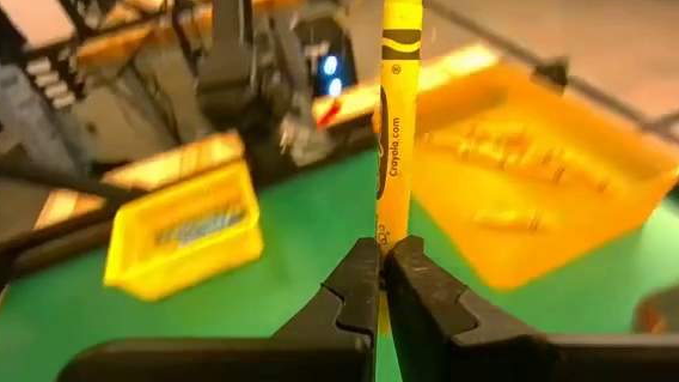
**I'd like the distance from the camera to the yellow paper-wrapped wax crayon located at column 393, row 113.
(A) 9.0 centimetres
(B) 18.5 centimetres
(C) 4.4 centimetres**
(A) 9.0 centimetres

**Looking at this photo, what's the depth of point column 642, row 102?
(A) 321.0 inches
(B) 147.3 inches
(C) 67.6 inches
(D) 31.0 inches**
(C) 67.6 inches

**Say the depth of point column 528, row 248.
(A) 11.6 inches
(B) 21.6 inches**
(A) 11.6 inches

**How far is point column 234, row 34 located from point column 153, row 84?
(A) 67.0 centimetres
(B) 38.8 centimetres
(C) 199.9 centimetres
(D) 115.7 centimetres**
(D) 115.7 centimetres

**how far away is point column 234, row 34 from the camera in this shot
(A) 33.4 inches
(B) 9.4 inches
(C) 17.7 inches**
(C) 17.7 inches

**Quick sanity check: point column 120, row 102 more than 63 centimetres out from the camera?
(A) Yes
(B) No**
(A) Yes

